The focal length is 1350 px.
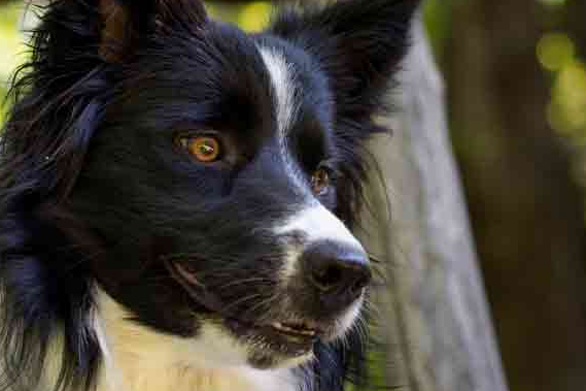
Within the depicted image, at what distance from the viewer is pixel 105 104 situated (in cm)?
379

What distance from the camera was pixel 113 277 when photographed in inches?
145

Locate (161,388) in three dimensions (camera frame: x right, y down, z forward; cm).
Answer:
(-37, 54, 375)

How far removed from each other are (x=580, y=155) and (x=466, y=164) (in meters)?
3.32

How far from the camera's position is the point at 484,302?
5.12 meters

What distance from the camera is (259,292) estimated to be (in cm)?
345

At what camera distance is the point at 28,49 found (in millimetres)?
3795

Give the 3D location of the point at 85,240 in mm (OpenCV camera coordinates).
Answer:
(-564, 124, 3679)

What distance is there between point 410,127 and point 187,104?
1499 millimetres

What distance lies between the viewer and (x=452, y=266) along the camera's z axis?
16.3ft

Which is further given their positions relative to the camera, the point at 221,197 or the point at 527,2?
the point at 527,2

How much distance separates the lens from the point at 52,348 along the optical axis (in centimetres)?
363

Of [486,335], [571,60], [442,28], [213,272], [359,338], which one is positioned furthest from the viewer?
[571,60]

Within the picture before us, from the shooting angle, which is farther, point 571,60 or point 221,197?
point 571,60

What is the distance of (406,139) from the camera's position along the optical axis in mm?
5049

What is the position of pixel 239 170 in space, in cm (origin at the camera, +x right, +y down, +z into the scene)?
(-15, -7, 370)

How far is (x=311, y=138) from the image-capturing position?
3.88m

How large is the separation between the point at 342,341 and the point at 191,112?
0.88 meters

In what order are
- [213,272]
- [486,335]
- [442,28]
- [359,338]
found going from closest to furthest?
[213,272]
[359,338]
[486,335]
[442,28]

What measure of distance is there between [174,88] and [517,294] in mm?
6197

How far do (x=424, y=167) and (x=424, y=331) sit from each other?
0.62 meters

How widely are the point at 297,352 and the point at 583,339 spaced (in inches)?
263

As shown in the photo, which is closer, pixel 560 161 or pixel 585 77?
pixel 560 161
